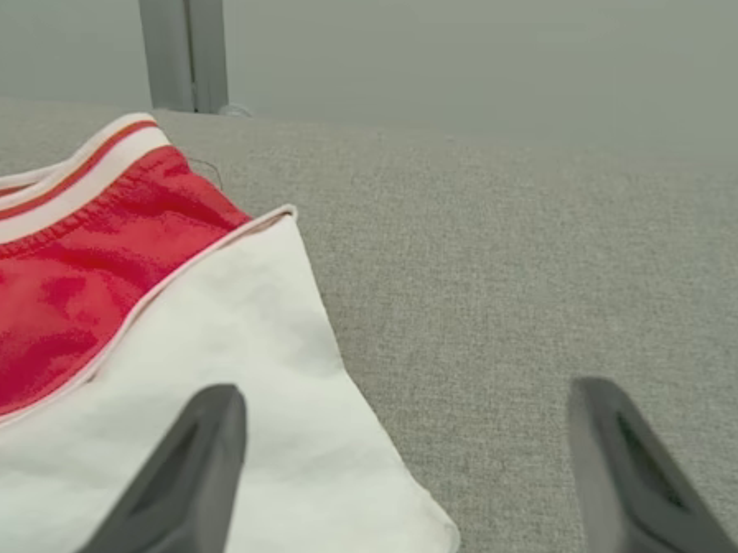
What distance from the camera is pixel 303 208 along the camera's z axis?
35.2 centimetres

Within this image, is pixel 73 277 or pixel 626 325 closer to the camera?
pixel 73 277

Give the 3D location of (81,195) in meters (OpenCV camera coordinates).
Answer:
(-0.097, -0.027, 0.277)

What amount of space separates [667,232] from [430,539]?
0.690ft

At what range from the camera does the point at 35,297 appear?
24.2 cm

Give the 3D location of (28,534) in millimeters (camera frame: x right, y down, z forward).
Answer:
(-77, 59, 181)

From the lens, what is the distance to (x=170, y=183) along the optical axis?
27.4 cm

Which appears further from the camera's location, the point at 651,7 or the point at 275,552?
the point at 651,7

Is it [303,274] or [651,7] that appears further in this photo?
[651,7]

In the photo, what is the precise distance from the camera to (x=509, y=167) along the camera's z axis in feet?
1.360

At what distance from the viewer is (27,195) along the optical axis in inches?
10.98

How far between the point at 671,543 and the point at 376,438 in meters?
0.148

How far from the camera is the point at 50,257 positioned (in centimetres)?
27.4

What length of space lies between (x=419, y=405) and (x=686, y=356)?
0.331 feet

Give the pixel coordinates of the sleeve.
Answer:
(116, 492)

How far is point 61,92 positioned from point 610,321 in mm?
651

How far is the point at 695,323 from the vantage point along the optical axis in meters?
0.298

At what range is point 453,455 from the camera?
0.763 ft
